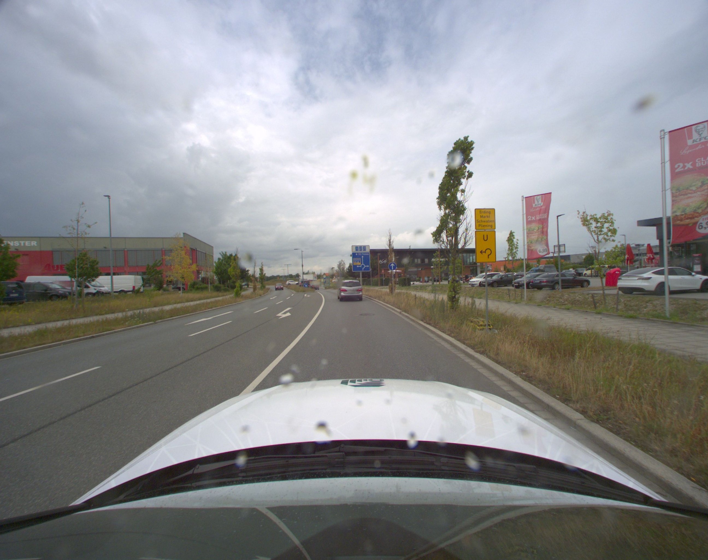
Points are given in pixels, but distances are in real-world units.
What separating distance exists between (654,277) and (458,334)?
54.9ft

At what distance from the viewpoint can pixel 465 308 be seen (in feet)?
30.5

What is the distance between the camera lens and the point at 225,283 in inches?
2563

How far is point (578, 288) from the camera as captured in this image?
21094 mm

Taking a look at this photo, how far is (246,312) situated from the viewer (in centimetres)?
1475

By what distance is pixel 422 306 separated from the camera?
10.4 meters

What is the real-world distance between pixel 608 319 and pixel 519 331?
3206 millimetres

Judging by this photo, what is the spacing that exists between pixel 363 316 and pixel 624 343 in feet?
26.2

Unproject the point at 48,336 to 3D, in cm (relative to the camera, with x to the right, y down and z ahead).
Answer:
(-1051, 194, 898)

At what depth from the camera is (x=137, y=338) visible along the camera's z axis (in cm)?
837

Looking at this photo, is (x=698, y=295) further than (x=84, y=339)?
Yes

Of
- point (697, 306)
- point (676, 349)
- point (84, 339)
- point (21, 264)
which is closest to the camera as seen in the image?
point (676, 349)

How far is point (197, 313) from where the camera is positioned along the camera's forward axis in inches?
613

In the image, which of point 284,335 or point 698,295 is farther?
point 698,295

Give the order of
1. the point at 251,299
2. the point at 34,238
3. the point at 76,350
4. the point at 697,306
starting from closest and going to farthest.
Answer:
the point at 76,350 < the point at 697,306 < the point at 251,299 < the point at 34,238

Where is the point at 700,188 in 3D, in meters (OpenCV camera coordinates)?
(11.50, -3.00, 8.93)

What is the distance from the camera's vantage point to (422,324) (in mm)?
8319

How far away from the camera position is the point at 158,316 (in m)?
12.7

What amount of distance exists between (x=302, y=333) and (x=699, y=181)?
14.1m

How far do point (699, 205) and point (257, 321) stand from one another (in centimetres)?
1641

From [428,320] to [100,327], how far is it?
11937 millimetres

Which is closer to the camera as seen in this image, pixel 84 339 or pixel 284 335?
pixel 284 335

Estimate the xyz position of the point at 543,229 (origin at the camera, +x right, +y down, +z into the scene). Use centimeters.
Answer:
(1158, -304, 1665)
